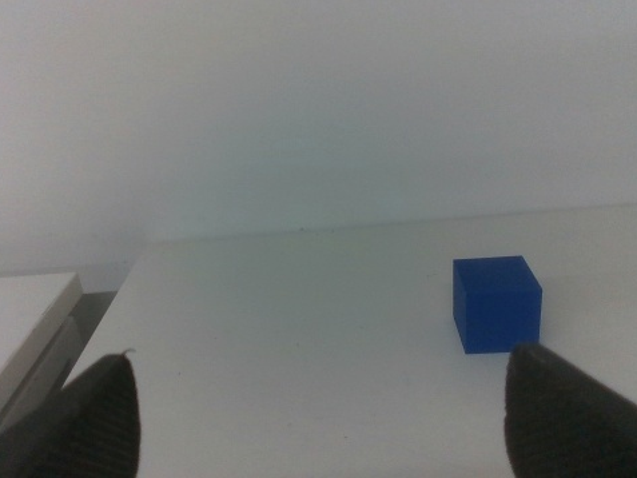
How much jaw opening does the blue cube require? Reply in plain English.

The blue cube: about 0.058 m.

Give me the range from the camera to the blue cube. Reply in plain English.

Looks like 0.400 m.

